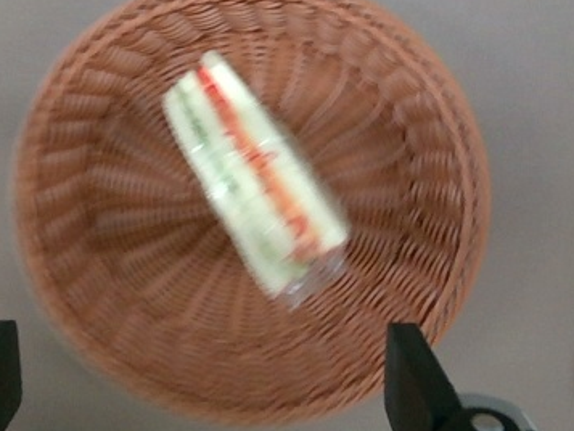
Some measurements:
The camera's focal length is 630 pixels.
- What's the actual width across the sandwich near (251, 177)? (Unit: centimeters) Answer in JSON.
- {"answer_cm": 5}
- Compute the depth of the sandwich near (251, 177) in camera coordinates. (Unit: centimeters) Answer in JSON.
- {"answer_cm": 33}
